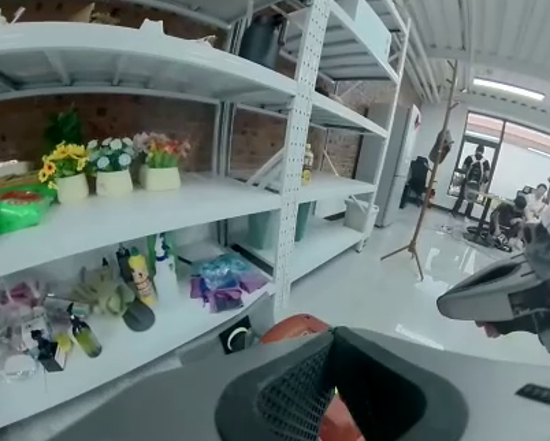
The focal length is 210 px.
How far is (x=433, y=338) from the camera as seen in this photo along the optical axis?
0.78 m

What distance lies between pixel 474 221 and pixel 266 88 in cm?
512.0

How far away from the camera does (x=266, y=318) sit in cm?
54.9

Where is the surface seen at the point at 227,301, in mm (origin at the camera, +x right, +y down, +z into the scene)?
(-196, 319, 808)

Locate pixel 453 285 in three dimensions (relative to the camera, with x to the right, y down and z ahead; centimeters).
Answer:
(138.0, 51.6, 119.0)

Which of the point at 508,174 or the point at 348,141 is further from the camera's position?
the point at 508,174

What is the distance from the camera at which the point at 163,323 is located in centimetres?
69.6

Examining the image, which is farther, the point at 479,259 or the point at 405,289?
the point at 479,259

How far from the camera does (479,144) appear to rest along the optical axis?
3.18 m

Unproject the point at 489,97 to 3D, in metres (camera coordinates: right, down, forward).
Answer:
(4.550, -2.976, 2.713)

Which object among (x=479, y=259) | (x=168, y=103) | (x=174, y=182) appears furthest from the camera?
(x=479, y=259)

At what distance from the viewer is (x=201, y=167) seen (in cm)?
124.0

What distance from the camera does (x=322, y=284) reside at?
49.58 inches

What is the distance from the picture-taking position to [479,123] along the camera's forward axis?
308.4cm

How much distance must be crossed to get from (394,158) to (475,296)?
2.32m

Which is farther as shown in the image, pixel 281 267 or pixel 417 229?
pixel 417 229

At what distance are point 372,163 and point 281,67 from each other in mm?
1482

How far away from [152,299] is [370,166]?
236.5 cm

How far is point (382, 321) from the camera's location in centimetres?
93.8

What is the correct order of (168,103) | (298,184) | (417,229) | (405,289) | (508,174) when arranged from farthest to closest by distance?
(508,174) → (417,229) → (405,289) → (168,103) → (298,184)

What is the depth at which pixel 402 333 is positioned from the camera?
84.4 centimetres

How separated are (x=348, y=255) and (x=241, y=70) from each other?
149.2 centimetres

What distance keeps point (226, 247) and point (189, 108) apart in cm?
84.5
